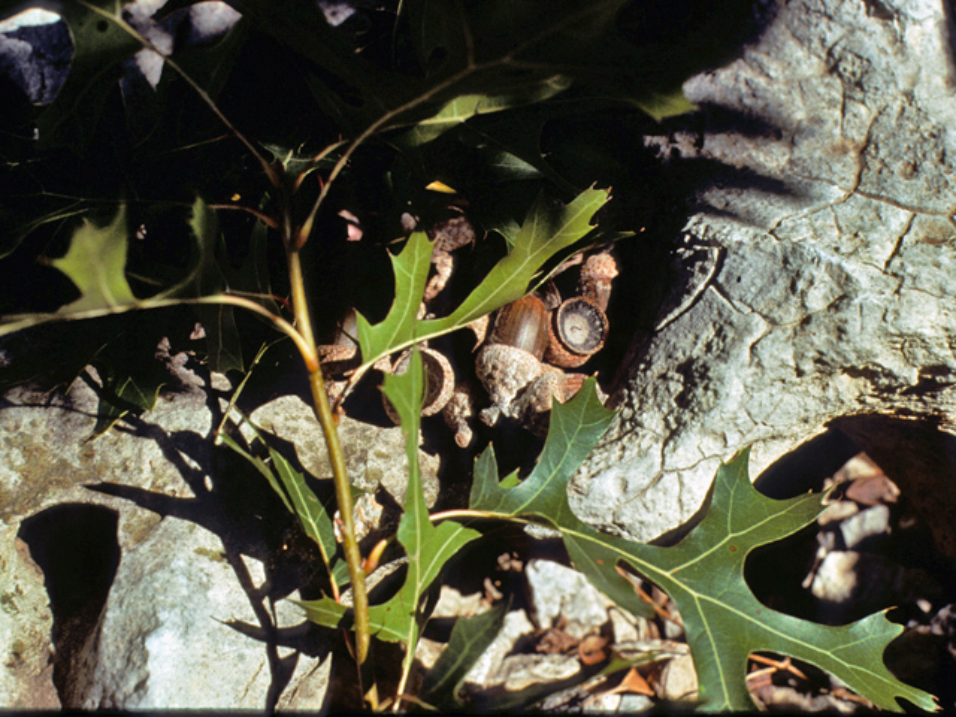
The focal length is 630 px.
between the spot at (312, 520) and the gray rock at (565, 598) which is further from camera gray rock at (565, 598)
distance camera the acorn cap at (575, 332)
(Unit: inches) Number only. 5.0
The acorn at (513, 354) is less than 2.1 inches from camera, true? nope
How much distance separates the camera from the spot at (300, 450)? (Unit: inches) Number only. 4.6
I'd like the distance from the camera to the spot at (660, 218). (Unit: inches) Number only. 4.8
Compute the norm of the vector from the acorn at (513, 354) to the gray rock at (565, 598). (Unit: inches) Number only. 2.0
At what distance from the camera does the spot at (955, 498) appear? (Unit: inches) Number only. 4.5
